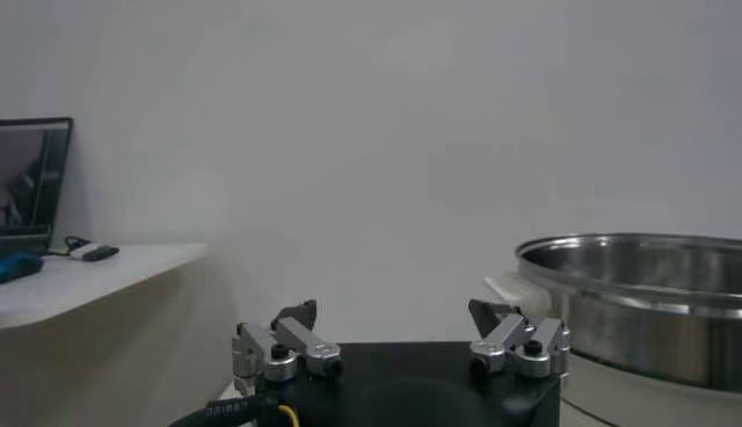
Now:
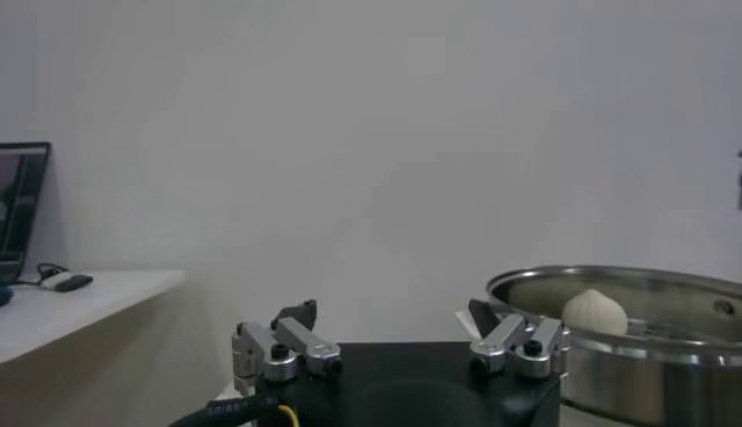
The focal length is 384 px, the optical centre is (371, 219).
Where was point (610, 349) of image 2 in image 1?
[648, 306]
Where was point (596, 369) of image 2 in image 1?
[633, 327]
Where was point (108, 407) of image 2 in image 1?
[137, 377]
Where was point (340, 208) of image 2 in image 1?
[359, 179]
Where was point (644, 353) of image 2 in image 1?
[686, 308]
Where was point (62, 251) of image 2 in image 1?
[88, 223]
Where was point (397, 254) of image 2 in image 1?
[417, 225]
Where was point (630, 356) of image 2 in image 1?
[670, 312]
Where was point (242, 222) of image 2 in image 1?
[262, 194]
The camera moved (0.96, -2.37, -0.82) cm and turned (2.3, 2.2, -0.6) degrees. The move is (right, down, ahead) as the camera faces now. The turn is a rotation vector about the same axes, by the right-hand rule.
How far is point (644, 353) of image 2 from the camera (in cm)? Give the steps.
Same point in image 1: (686, 308)
Lens distortion: small
Without the rotation = (686, 308) rotated by (-2.3, -2.2, 0.6) degrees = (664, 325)
Parallax in y = 325 - 353 = -28 px
Pixels from centre = 325 - 219 = 106 px
Depth = (focal length · move down - pixels from centre · move ahead) / parallax = (384 · (-2.37) - 106 · (-0.82)) / (-28) = (-910.08 - (-86.92)) / (-28) = -823.16 / (-28) = 29.4 cm
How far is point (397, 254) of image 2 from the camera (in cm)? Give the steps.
Same point in image 1: (417, 225)
Lens distortion: small
Without the rotation = (417, 225) rotated by (-2.3, -2.2, 0.6) degrees = (402, 241)
Parallax in y = 241 - 254 = -13 px
Pixels from centre = 241 - 219 = 22 px
Depth = (focal length · move down - pixels from centre · move ahead) / parallax = (384 · (-2.37) - 22 · (-0.82)) / (-13) = (-910.08 - (-18.04)) / (-13) = -892.04 / (-13) = 68.6 cm
